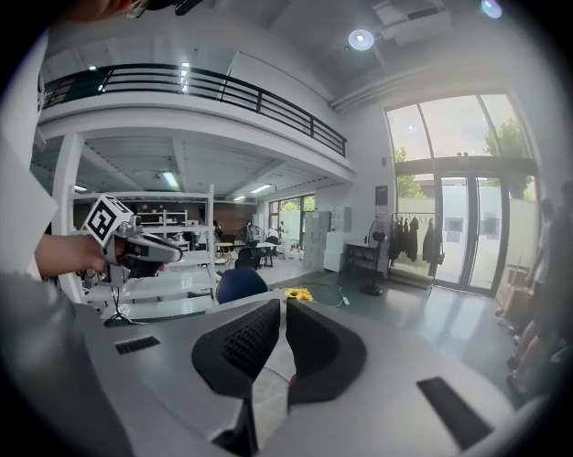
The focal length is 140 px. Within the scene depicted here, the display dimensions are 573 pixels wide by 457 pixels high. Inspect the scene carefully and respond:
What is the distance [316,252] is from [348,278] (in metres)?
1.251

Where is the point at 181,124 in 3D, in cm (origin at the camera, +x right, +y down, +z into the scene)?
(-129.6, -129.8, 121.5)

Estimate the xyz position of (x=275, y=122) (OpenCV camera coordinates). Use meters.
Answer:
(-0.182, -1.739, 1.914)

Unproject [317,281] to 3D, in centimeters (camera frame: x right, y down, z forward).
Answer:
(69.1, 120.4, 294.1)

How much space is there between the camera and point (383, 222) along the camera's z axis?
2846 millimetres

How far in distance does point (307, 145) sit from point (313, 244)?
2.730m

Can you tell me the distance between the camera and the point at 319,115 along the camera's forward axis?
3.029m

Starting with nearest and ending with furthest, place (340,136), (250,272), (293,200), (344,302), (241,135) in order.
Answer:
(250,272) < (241,135) < (344,302) < (340,136) < (293,200)

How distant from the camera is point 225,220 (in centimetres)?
553.3

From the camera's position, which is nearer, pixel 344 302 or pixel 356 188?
pixel 344 302

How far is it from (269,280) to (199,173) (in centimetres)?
352.0

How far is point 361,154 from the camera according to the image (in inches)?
127.77

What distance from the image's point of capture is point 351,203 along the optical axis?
358.0 centimetres

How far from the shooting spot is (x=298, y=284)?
2963 mm

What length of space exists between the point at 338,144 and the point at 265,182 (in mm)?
2559

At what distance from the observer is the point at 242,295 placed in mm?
1136

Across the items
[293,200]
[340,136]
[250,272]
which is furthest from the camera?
[293,200]

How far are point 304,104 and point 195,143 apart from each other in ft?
8.790

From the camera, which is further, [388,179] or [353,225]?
[353,225]

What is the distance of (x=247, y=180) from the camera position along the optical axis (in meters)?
4.106

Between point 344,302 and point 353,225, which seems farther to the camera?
point 353,225

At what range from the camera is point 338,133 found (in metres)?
3.270

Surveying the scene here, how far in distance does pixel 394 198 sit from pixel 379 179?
1.982 feet
